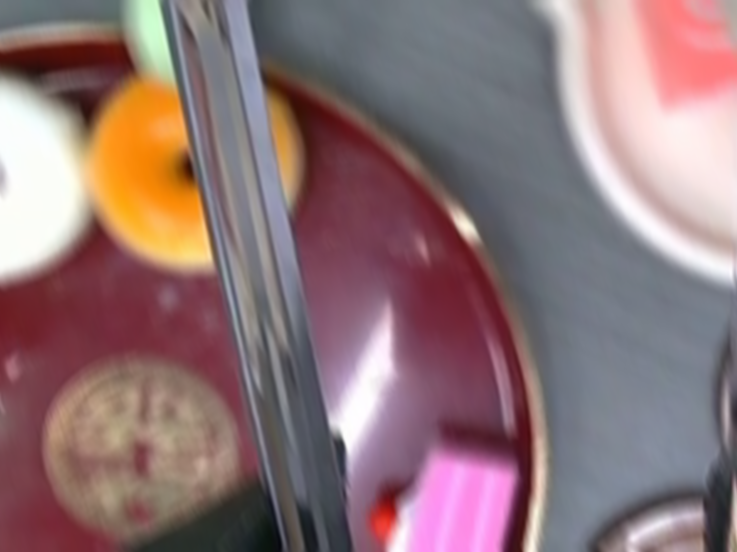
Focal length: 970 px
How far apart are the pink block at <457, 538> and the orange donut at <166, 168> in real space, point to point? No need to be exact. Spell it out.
one hundred sixty-two millimetres
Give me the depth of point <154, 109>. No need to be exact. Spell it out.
three hundred forty-two millimetres
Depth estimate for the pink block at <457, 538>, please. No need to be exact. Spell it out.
three hundred forty-one millimetres
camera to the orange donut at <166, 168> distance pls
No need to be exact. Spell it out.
three hundred forty-three millimetres
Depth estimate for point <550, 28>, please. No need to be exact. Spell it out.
three hundred fifty-six millimetres
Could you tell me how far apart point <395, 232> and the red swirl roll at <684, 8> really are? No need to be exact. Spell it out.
one hundred twenty-nine millimetres
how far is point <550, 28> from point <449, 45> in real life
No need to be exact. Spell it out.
thirty-eight millimetres
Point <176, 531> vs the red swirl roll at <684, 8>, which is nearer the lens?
point <176, 531>
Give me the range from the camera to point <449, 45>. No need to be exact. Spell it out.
three hundred sixty-one millimetres
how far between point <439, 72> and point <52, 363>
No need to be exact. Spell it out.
one hundred seventy-nine millimetres
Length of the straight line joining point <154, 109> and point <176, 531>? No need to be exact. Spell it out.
two hundred fifty-three millimetres
